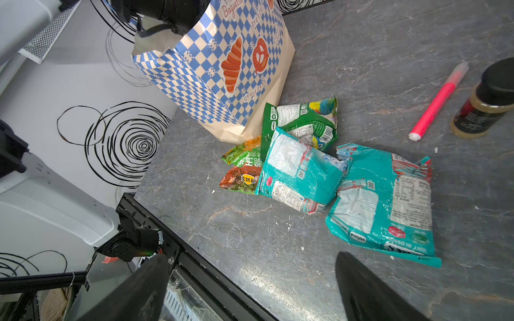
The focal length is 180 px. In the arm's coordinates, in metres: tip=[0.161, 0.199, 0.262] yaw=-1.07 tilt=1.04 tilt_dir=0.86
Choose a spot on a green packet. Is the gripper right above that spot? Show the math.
Green packet: pixel (303, 119)
Going straight down, the gripper lands at: (331, 258)
Gap right in the image: about 0.003 m
Gap up in the image: about 0.218 m
Image right, in the arm's axes = (cos(yaw), sin(yaw)) = (cos(-1.07), sin(-1.07)) = (0.480, -0.877)
Image up, in the arm's axes = (-sin(yaw), cos(yaw)) = (0.877, 0.480)
Move = gap right * image right + gap up * image up = 0.003 * (0.480, -0.877) + 0.218 * (0.877, 0.480) = (0.193, 0.102) m
Goal = tip + move = (0.161, 0.199) + (0.193, 0.102) = (0.354, 0.301) m
Distance to move = sqrt(0.193^2 + 0.102^2) = 0.218 m
Lined up (within 0.02 m)? 0.218 >= 0.02, so no
